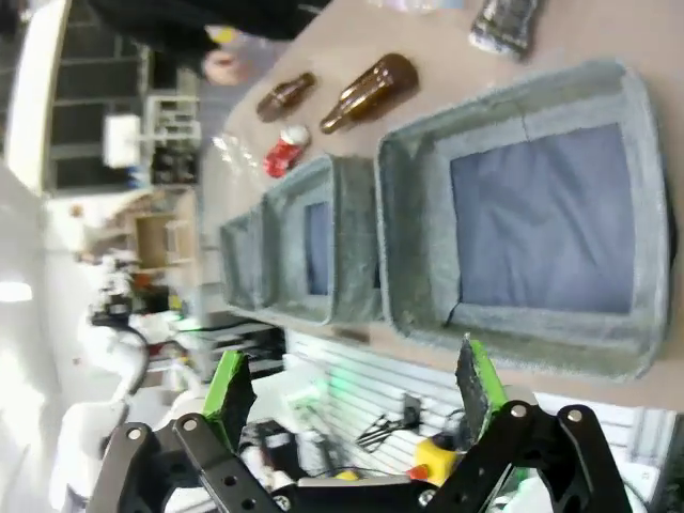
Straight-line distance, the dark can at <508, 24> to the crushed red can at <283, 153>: 507 millimeters.
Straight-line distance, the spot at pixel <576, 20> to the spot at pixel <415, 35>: 229 millimeters.
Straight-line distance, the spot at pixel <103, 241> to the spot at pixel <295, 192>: 4942 millimeters.
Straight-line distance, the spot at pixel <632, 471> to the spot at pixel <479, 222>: 390 millimeters.
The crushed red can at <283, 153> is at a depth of 723 millimeters.
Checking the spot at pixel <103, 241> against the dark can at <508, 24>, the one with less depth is the dark can at <508, 24>.
